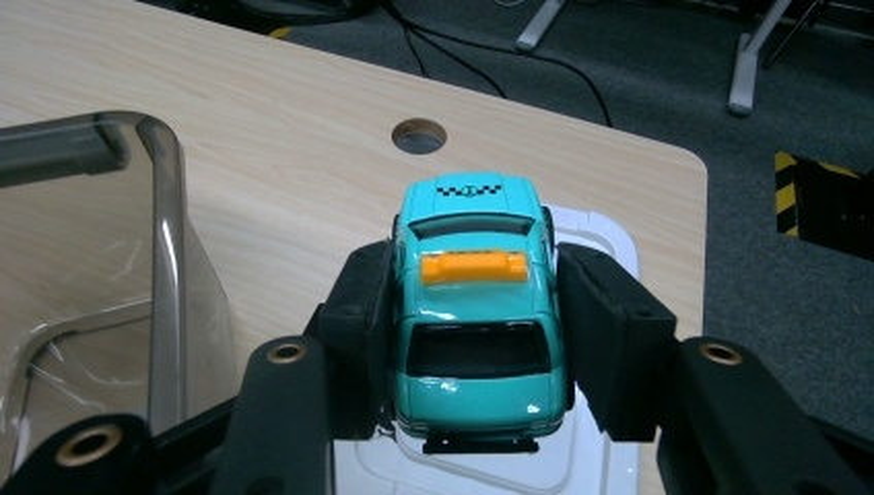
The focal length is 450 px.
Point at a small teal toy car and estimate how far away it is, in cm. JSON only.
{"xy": [481, 376], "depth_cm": 8.4}
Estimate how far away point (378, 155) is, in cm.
38.7
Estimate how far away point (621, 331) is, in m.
0.07
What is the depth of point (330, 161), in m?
0.38
